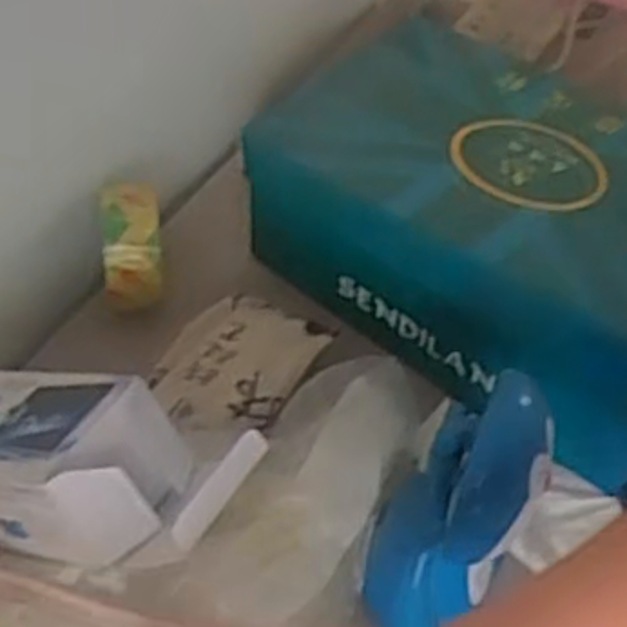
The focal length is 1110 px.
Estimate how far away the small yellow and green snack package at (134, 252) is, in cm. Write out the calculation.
Opposite edges: (125, 181), (135, 309)
Physical span ~ 8.4 cm
Span in the image = sqrt((135 - 125)**2 + (309 - 181)**2) = 128 px
Depth = focal length * physical span / span in the image = 1110 * 8.4 / 128 = 72.8 cm
